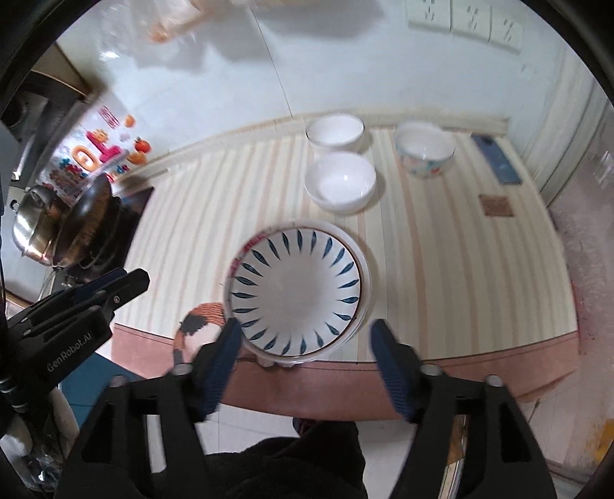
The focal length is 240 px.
**Question:** How far would I have to move to get from the white bowl seen at 339,182 to the blue-leaf plate seen at 295,296 in a straight line?
**Answer:** 21.7 centimeters

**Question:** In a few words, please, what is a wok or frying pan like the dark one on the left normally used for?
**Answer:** Frying or cooking food

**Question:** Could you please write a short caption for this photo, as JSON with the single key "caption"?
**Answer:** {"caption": "Tableware on a striped tabletop, seen from above past a black gripper"}

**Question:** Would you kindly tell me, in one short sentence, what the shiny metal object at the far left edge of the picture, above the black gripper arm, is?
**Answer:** It is a metal cooking pot.

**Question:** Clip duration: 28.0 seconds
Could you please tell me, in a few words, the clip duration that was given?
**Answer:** 28.0 seconds

**Question:** What is the depth value of the patterned bowl seen at 424,148?
**Answer:** 38.9 centimeters

